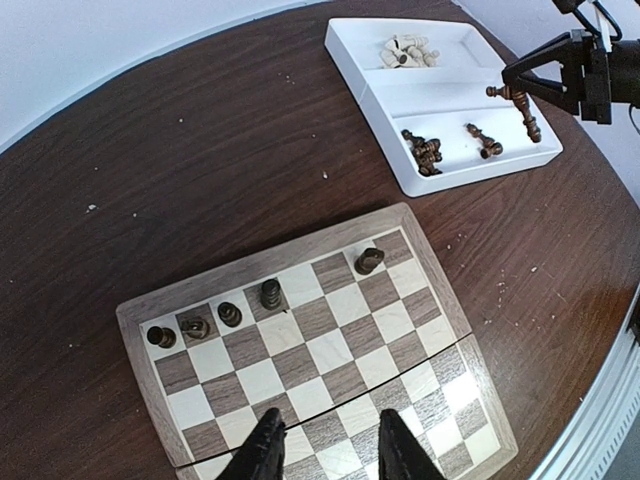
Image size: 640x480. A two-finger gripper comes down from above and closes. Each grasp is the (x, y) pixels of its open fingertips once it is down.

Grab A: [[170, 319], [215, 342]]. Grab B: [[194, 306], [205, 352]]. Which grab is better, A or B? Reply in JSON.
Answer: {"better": "B", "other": "blocked"}

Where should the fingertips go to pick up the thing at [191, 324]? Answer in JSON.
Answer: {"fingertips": [[190, 309], [208, 350]]}

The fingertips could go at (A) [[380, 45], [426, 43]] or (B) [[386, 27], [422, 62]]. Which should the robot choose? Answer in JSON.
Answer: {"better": "A", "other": "blocked"}

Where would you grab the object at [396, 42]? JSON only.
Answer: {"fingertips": [[400, 33], [415, 57]]}

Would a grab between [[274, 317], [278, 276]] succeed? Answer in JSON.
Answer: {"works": true}

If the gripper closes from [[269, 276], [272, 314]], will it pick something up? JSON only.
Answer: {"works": true}

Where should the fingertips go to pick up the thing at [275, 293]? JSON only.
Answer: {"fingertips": [[247, 295], [292, 297]]}

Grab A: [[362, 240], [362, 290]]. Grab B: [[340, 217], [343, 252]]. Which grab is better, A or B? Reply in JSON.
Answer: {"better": "A", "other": "misses"}

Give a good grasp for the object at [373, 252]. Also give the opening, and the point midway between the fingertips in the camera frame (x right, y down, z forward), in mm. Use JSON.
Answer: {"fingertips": [[360, 287], [369, 244]], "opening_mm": 40, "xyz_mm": [30, 13, 285]}

